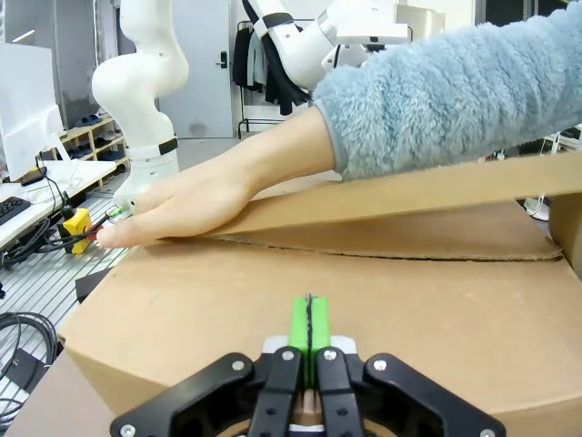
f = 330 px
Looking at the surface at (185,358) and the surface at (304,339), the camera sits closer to the surface at (304,339).
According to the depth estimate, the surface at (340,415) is 8 centimeters from the camera.
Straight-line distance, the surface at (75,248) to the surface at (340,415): 74 centimeters.
